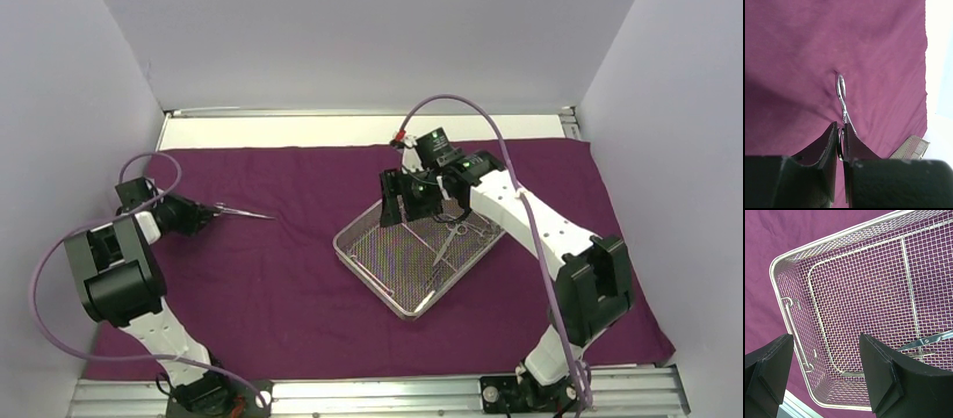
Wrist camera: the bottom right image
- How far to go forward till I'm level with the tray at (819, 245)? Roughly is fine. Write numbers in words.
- five inches
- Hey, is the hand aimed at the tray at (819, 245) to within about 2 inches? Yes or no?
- yes
